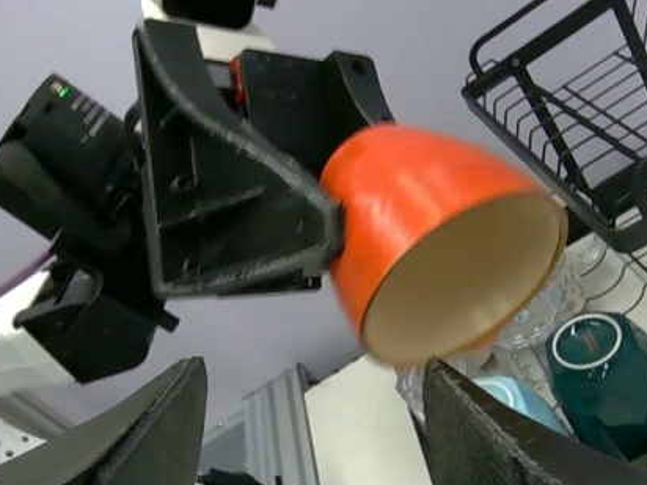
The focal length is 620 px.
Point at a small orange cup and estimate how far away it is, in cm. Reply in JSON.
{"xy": [456, 236], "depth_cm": 15.6}
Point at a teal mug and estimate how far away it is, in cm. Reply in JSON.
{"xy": [621, 399], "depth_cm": 40.3}
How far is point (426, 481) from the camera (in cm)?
58.5
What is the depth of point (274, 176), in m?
0.182
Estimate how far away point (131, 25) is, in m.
0.573
